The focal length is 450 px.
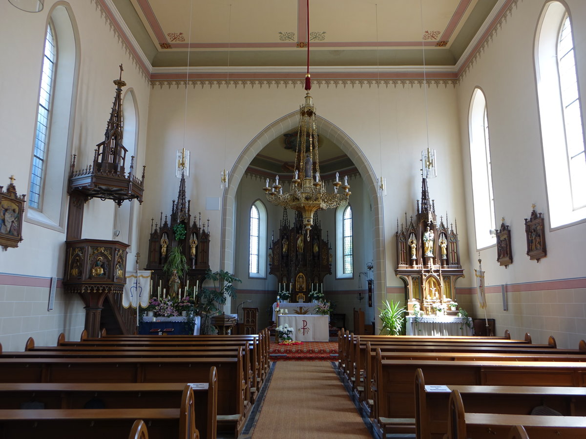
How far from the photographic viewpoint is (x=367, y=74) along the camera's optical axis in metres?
14.8

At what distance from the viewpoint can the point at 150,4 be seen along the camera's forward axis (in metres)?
12.2

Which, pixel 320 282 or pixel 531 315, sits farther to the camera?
pixel 320 282

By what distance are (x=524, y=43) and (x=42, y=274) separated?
36.9 feet

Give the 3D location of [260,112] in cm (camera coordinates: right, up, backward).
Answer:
(-106, 351, -1465)

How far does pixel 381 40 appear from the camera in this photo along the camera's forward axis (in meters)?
13.9

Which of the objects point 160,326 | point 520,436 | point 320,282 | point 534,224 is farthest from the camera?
point 320,282

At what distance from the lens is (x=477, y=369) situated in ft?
15.2

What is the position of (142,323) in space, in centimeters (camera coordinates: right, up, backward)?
(-398, -274, -1183)

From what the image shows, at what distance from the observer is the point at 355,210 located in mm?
20000

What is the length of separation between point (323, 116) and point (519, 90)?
5.95 meters

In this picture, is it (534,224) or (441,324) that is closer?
(534,224)

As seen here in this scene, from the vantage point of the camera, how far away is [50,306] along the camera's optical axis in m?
8.41

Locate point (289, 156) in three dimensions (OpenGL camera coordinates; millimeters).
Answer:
(-150, 2985, -21109)

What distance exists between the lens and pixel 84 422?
2.78 m

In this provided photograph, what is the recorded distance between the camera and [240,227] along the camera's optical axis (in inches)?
779

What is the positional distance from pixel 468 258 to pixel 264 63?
9040mm

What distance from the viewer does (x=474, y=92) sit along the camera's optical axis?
13.3 m

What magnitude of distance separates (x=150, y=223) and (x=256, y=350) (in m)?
7.96

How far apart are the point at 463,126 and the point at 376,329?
6.95m

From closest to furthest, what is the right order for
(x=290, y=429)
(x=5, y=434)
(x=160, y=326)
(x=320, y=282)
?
1. (x=5, y=434)
2. (x=290, y=429)
3. (x=160, y=326)
4. (x=320, y=282)

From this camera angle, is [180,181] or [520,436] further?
[180,181]

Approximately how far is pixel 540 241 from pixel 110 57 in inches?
436
